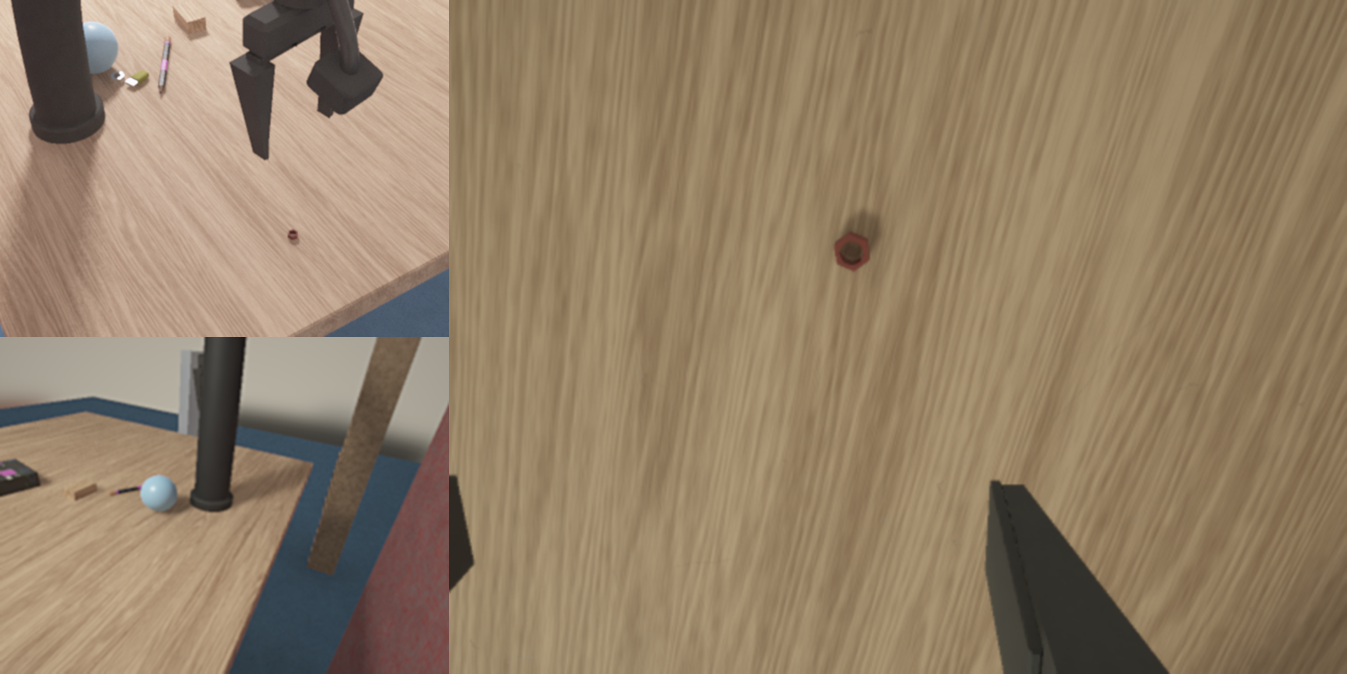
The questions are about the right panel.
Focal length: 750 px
**What's the distance from my viewpoint to the surface at (1056, 345)? Tell me briefly.**
Maybe 0.23 m.

**What's the distance from my viewpoint to the surface at (1051, 211)? Tell me briefly.**
Maybe 0.22 m.

**What's the distance from my viewpoint to the nut at (844, 260)? Tell me briefly.**
Maybe 0.22 m.

**What's the distance from my viewpoint to the surface at (819, 615)? Tell me briefly.**
Maybe 0.27 m.

**What's the distance from my viewpoint to the surface at (1090, 223)? Tell me briefly.**
Maybe 0.22 m.

**What's the distance from my viewpoint to the surface at (1138, 141)? Tell me briefly.**
Maybe 0.21 m.

**In three-dimensional space, how far apart are the surface at (581, 216) and the nut at (844, 260)? Answer in a sentence.**
I get 0.08 m.

**The surface at (750, 442) — depth? Answer in a sentence.**
That's 0.24 m.

